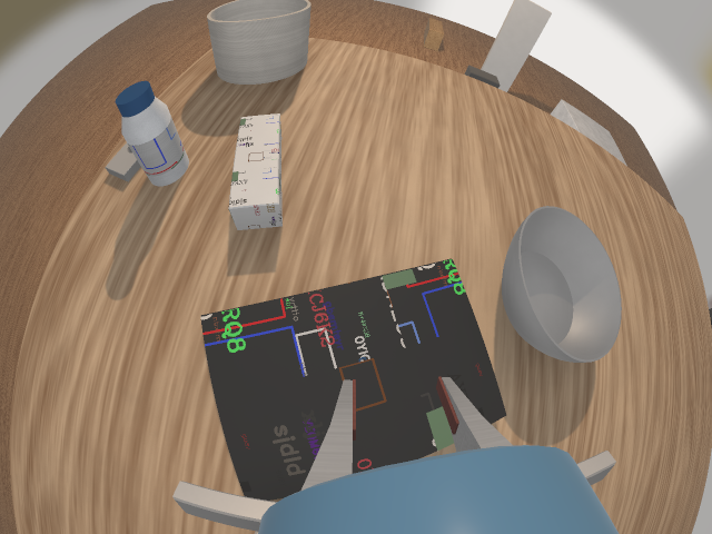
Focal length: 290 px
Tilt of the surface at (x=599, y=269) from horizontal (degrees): 76
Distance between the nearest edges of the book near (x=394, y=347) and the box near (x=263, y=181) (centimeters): 6
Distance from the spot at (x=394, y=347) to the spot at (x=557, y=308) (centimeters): 17
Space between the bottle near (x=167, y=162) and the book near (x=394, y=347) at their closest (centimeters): 13
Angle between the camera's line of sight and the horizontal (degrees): 66
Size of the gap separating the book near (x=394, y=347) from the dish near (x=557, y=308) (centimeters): 3
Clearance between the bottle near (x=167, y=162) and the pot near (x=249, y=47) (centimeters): 12
